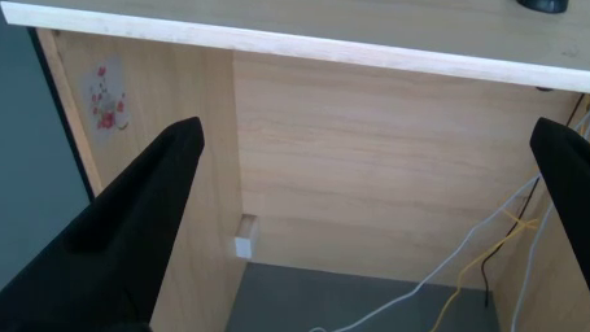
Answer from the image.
Would you say the spot at pixel column 516, row 26 lies more than 80 centimeters from where the camera is? no
closer to camera: the spot at pixel column 227, row 123 or the spot at pixel column 406, row 282? the spot at pixel column 227, row 123
How much further from the lens than the spot at pixel column 540, row 112 is the spot at pixel column 498, row 278 (cm)? about 31.1 centimeters
Estimate the camera's range to the spot at pixel column 328, row 105. [cm] about 85.1 centimeters
Can you tell how far the spot at pixel column 278, row 156 is from the camera (cm)? about 95.8 centimeters
What is the direct line distance between the spot at pixel column 278, row 156 and the spot at pixel column 406, row 282 (cm)? about 53.2 centimeters
